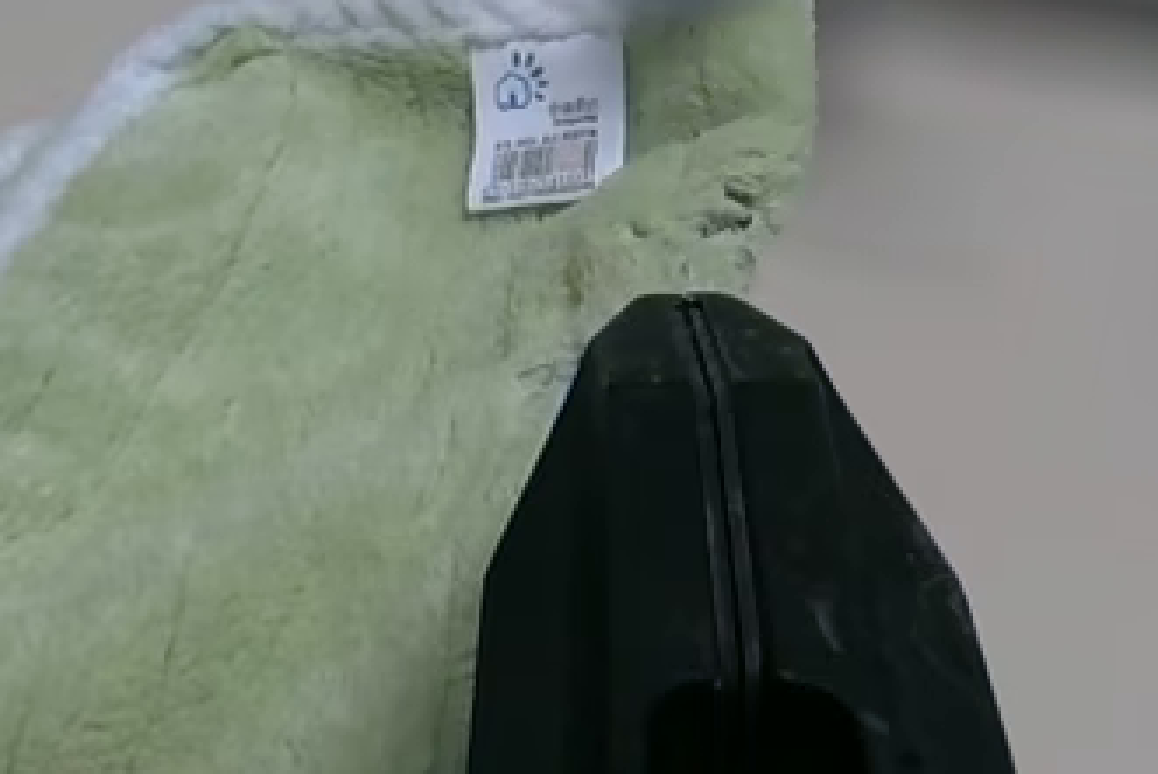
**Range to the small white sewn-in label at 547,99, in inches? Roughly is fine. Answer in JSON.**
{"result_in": 9}

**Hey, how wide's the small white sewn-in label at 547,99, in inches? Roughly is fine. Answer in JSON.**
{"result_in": 1}

